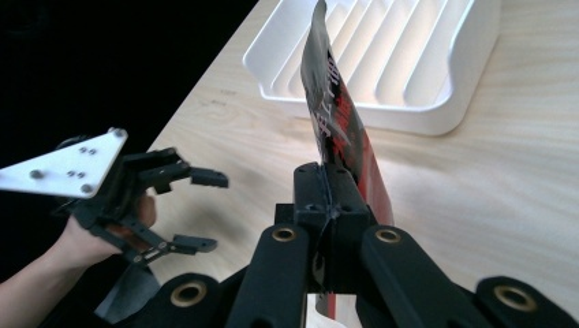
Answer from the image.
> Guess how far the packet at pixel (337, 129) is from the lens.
11.5 cm
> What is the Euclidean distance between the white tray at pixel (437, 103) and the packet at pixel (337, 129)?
13.8 cm
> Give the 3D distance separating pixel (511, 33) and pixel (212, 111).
42.7 cm
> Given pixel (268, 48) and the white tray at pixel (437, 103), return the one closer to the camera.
The white tray at pixel (437, 103)
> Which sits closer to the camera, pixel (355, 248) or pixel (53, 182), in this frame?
Pixel (355, 248)
